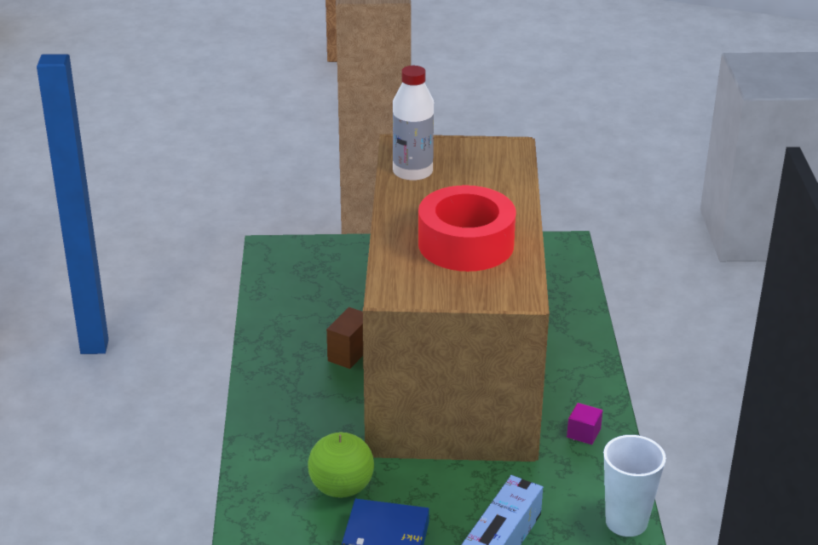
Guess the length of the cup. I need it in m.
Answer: 0.11 m
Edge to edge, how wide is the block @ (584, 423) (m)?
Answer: 0.04 m
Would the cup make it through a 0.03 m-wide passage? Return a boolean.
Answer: False
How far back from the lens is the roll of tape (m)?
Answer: 1.71 m
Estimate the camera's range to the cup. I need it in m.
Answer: 1.62 m
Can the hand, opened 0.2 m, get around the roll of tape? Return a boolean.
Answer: True
